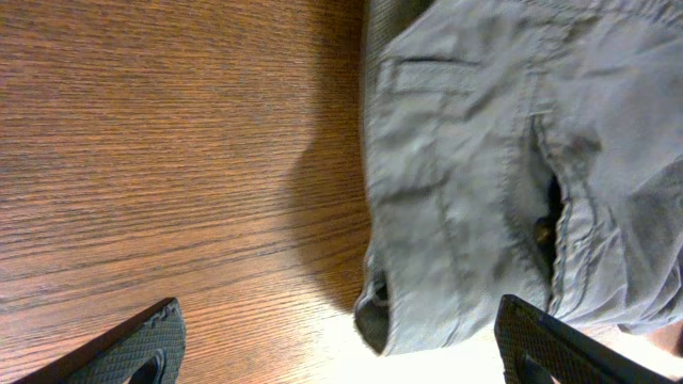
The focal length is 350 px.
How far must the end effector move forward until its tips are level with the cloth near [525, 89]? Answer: 12.0 cm
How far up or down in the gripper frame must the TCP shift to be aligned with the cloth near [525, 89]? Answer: up 4.1 cm
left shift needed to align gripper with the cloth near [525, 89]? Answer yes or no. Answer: no
